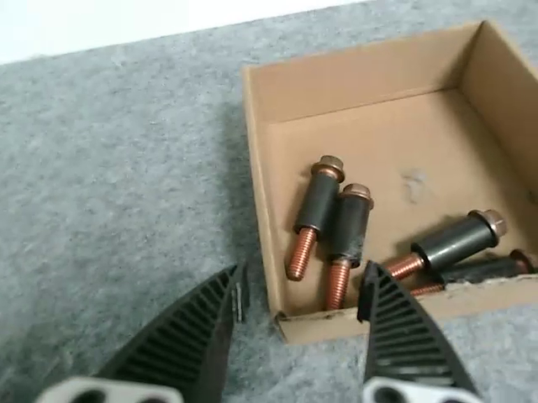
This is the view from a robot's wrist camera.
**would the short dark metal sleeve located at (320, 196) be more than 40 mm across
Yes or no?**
no

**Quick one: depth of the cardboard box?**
approx. 260 mm

